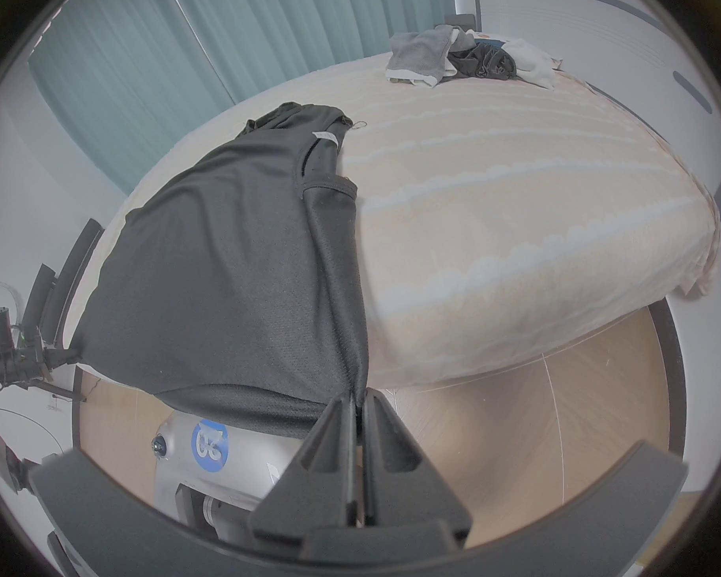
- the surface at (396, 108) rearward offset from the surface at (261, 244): 8.5 cm
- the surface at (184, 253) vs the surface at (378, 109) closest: the surface at (184, 253)
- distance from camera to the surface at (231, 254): 15.5 cm
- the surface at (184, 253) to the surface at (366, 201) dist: 20.0 cm
